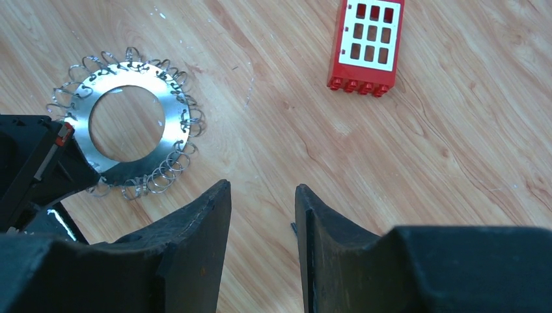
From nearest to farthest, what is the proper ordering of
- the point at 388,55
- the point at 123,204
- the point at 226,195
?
the point at 226,195
the point at 388,55
the point at 123,204

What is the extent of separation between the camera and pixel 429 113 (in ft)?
1.012

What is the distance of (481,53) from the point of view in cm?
31.4

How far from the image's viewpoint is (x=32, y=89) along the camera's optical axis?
312 millimetres

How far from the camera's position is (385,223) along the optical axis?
0.298 metres

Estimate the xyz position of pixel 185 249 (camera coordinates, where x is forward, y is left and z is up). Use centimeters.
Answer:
(7.3, 2.3, -2.5)

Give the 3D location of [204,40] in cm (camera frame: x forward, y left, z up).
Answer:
(31.6, 7.8, 12.9)

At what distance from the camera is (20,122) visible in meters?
0.205

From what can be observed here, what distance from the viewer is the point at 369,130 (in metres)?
0.307

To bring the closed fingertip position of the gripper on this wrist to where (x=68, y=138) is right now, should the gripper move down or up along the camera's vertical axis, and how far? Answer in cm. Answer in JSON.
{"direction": "up", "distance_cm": 3.1}

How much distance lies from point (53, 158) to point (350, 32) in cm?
28.2

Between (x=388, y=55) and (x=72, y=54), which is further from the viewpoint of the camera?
(x=72, y=54)

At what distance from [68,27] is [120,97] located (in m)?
0.106

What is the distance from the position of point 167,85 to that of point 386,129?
248 mm

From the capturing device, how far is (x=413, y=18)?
0.318 m

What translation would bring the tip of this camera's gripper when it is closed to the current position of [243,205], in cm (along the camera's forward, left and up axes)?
(15.1, 2.6, -3.6)

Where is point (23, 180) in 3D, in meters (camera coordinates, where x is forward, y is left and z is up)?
(0.182, 0.165, -0.017)

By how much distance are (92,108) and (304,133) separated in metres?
0.238

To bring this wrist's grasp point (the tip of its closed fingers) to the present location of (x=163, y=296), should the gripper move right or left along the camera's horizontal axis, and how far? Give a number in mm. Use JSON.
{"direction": "left", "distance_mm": 18}

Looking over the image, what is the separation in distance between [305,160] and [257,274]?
0.430 ft

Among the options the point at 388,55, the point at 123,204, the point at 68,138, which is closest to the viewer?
the point at 68,138

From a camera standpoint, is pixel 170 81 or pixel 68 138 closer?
pixel 68 138

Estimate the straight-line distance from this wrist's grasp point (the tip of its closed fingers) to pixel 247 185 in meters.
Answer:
0.155

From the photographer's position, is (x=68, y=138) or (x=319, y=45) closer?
(x=68, y=138)

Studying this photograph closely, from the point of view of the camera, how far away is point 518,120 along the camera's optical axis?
30.8cm

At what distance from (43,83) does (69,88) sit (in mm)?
30

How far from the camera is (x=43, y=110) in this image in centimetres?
31.0
